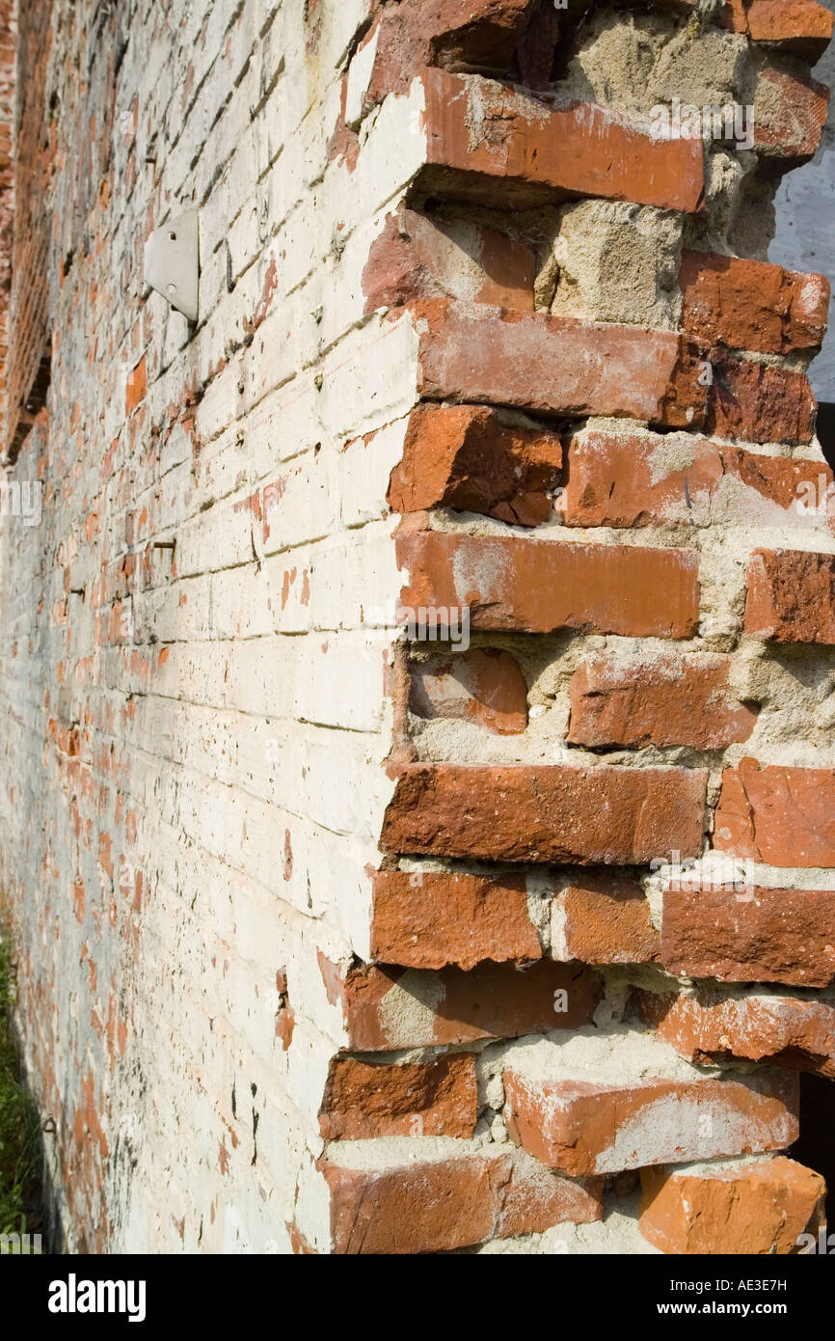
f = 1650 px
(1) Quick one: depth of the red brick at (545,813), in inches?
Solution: Approx. 49.2 inches.
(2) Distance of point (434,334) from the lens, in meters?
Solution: Approx. 1.232 meters.
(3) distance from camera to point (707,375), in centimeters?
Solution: Approx. 131.9 centimeters.
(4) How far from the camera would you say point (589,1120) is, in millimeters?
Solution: Approx. 1273 millimeters.
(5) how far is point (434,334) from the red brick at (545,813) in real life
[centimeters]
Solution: Approx. 36.9 centimeters.
